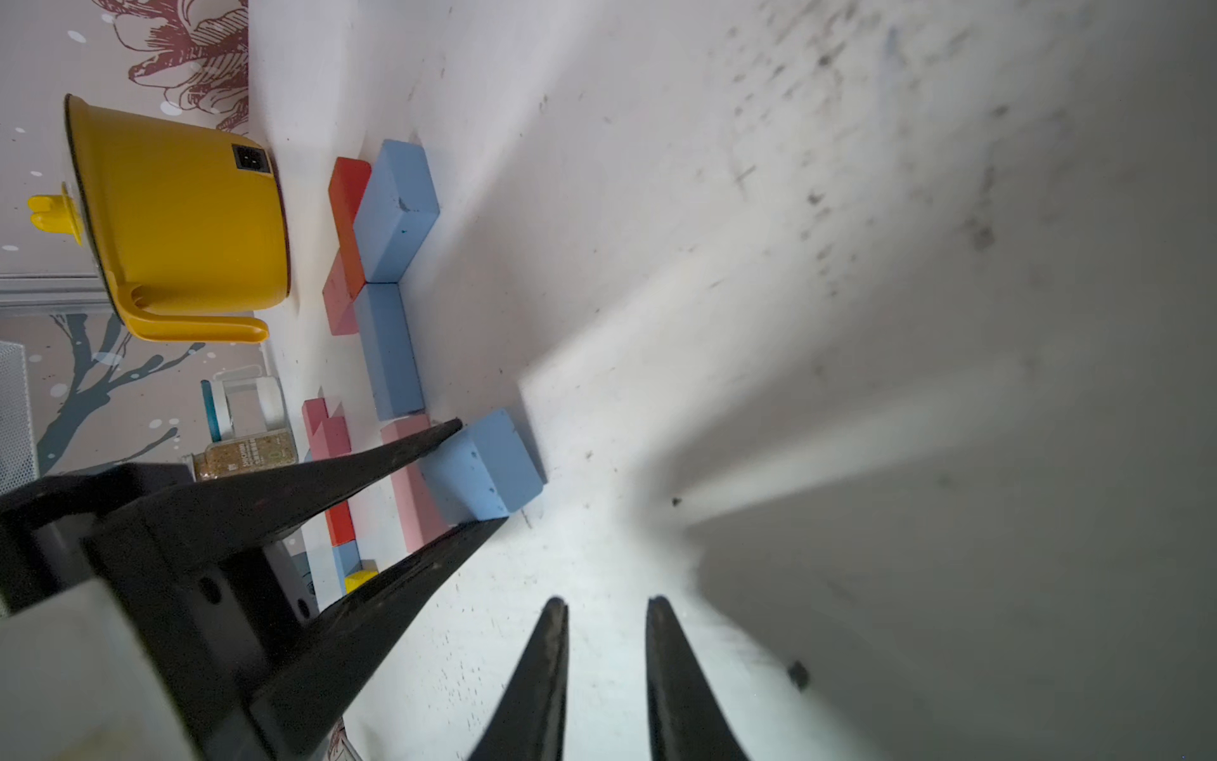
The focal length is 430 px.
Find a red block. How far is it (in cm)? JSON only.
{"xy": [352, 172], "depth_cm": 21.1}
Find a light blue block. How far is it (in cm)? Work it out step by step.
Pixel: (479, 474)
Edge pixels: (458, 432), (502, 516)
Apparent size = √((502 − 458)² + (516 − 432)²) = 95 px
Actual size ≈ 2.9 cm
Distance from the camera = focal length × actual size ÷ apparent size = 430 × 2.9 ÷ 95 = 13.1 cm
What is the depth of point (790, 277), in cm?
7.4
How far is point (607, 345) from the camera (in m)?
0.109
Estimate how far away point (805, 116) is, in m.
0.069
